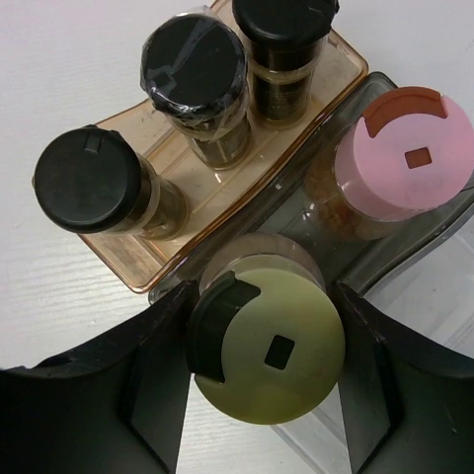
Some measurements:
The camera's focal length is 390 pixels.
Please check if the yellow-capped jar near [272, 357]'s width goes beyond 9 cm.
no

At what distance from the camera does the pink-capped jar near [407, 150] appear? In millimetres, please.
About 141 mm from the camera.

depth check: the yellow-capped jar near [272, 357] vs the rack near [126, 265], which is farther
The rack is further.

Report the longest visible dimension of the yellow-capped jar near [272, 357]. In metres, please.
Estimated 0.066 m.

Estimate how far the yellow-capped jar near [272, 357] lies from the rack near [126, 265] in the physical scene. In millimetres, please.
Around 99 mm.

